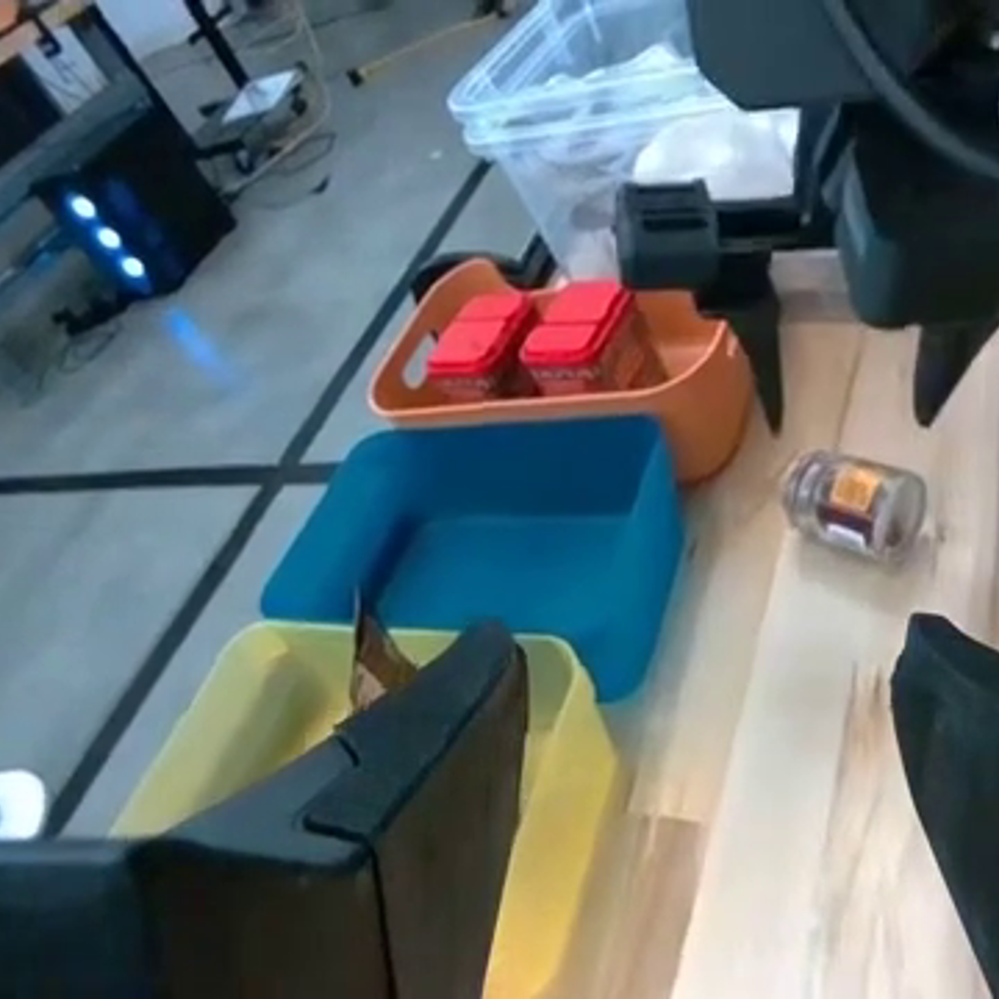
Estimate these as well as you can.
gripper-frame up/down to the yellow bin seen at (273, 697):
down 18.5 centimeters
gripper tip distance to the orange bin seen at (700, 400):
35.3 centimeters
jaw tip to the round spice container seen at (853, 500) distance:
31.4 centimeters
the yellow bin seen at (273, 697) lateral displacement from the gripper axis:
left 18.5 centimeters
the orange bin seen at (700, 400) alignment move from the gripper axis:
right 2.7 centimeters / down 4.9 centimeters
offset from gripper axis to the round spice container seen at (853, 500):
right 9.3 centimeters / down 8.2 centimeters
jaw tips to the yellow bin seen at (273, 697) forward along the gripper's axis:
28.8 centimeters
